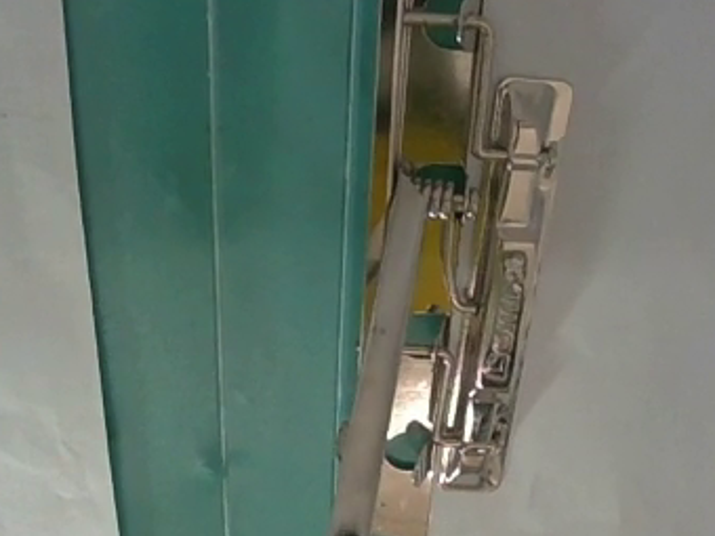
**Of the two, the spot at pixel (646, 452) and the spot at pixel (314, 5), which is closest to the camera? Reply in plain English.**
Comparing the spot at pixel (646, 452) and the spot at pixel (314, 5), the smaller distance from the camera belongs to the spot at pixel (314, 5).

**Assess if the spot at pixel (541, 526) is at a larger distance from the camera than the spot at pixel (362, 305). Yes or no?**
yes

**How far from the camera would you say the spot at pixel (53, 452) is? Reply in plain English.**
The camera sees the spot at pixel (53, 452) at a depth of 14.1 cm.

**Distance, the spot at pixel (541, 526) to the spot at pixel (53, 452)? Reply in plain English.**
Taking depth into account, the spot at pixel (541, 526) and the spot at pixel (53, 452) are 9.0 cm apart.

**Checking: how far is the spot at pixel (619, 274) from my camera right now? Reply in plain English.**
The spot at pixel (619, 274) has a depth from the camera of 13.3 cm.

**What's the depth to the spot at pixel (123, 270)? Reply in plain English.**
Along the camera's viewing axis, the spot at pixel (123, 270) is 12.9 cm out.

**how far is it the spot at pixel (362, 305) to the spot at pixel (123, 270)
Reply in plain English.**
A straight line from the spot at pixel (362, 305) to the spot at pixel (123, 270) would be 3.8 cm long.

